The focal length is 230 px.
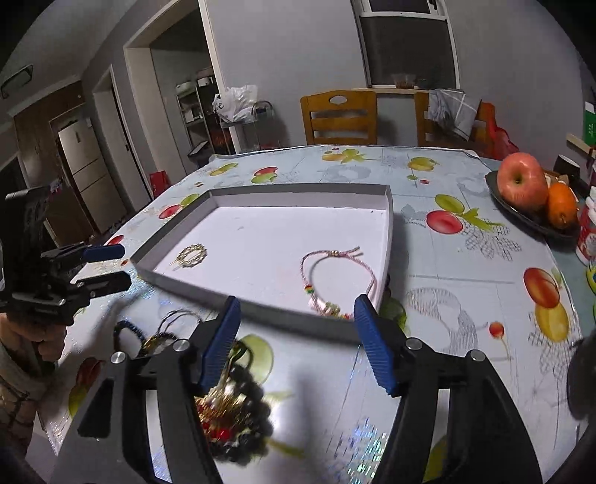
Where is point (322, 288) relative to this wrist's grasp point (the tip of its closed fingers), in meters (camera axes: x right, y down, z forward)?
(0.023, 0.004, 0.074)

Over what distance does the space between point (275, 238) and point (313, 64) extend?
1.221 meters

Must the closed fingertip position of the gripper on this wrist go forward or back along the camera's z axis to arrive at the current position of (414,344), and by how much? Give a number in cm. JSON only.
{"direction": "back", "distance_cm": 5.7}

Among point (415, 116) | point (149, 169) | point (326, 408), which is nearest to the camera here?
point (326, 408)

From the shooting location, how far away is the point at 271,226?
0.987ft

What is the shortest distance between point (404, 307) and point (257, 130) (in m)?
1.510

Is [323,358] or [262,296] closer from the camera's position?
[323,358]

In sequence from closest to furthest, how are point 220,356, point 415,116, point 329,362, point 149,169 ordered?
point 220,356
point 329,362
point 415,116
point 149,169

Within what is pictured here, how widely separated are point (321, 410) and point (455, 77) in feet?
4.855

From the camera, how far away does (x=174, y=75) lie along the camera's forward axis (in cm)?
181.5

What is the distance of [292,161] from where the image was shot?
1.698 ft

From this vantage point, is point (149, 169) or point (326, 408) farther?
point (149, 169)

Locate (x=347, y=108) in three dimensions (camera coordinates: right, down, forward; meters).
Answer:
(0.265, -0.690, 1.000)

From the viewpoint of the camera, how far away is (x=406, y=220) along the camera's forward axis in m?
0.265

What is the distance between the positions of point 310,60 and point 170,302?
4.380ft

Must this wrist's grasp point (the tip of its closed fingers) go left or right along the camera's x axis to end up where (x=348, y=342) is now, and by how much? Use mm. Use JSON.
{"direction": "right", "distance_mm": 39}

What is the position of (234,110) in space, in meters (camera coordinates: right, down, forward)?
(-0.335, -0.741, 1.081)

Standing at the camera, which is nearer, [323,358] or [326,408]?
[326,408]

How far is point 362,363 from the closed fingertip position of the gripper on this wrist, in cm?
6.8

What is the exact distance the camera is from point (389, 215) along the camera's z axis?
23.8cm

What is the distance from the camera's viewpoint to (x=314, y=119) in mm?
1109

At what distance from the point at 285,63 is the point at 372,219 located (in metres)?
1.273

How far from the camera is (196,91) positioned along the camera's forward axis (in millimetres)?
1895

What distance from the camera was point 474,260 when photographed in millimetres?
189

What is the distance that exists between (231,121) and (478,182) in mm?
1222

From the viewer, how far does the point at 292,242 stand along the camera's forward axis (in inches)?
10.48

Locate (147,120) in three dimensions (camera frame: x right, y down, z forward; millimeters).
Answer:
(-1531, -1275, 1747)
